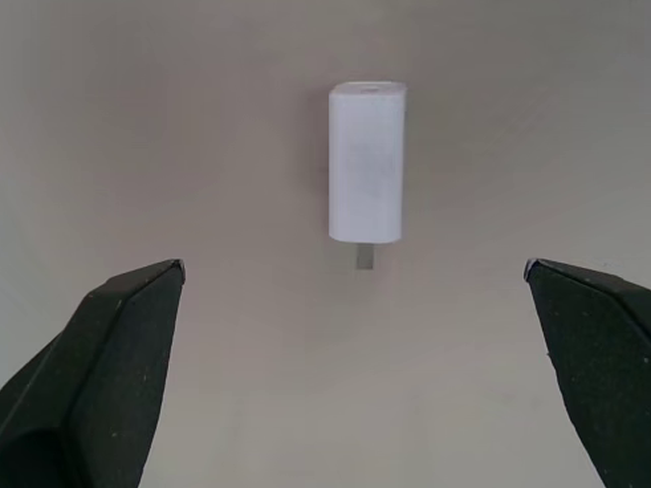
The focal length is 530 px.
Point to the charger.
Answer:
(369,161)

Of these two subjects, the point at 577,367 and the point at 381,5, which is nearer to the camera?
the point at 577,367

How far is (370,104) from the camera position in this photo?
15.8 cm

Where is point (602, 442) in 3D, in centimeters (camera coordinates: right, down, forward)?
(4.1, 3.0, 8.0)

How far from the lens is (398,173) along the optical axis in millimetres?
166

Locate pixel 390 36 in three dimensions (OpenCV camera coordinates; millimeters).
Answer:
(22, -70, 175)

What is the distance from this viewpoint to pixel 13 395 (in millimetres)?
60

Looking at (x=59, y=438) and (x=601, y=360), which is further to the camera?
(x=601, y=360)

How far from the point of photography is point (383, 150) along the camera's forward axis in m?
0.163

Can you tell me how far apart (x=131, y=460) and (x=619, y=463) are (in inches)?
2.70

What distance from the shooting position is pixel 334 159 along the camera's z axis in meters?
0.168

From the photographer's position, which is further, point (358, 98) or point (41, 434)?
point (358, 98)

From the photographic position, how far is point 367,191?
0.552 ft

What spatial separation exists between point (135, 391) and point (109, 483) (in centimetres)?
1.3

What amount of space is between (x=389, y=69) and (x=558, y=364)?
0.389ft

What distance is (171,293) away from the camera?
0.094 metres

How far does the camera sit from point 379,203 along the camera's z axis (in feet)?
0.554
